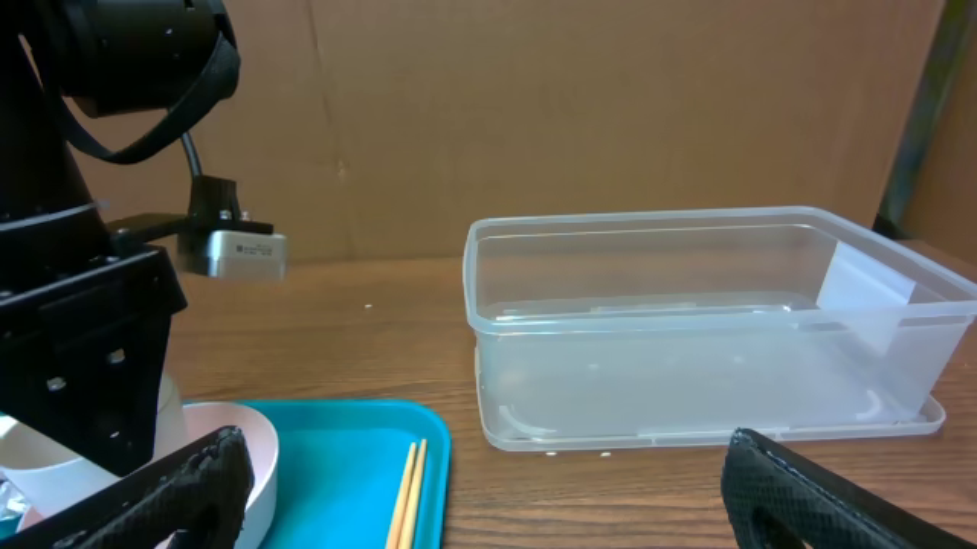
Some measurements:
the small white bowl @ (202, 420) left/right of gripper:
left
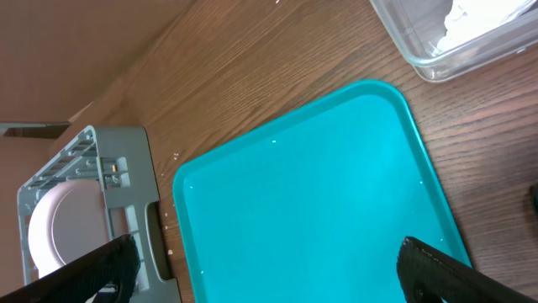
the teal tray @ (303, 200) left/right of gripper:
right
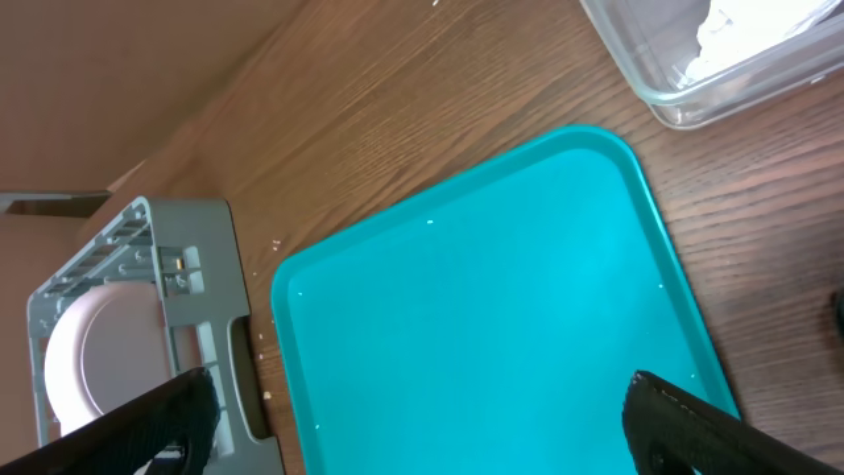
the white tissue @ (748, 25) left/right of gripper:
right
